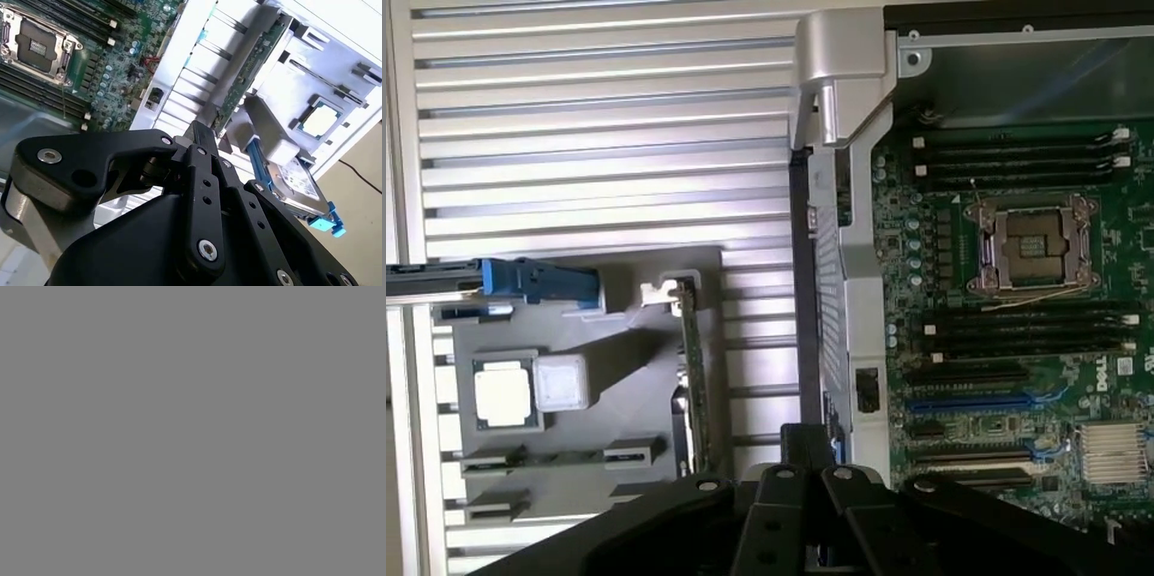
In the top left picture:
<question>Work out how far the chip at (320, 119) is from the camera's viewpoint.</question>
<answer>0.366 m</answer>
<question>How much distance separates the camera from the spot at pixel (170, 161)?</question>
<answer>0.108 m</answer>
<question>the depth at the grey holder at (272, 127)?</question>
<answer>0.280 m</answer>
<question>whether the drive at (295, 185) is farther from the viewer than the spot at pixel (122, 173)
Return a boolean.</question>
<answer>true</answer>
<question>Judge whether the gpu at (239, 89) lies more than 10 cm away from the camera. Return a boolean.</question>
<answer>true</answer>
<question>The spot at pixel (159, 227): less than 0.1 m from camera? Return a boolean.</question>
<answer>true</answer>
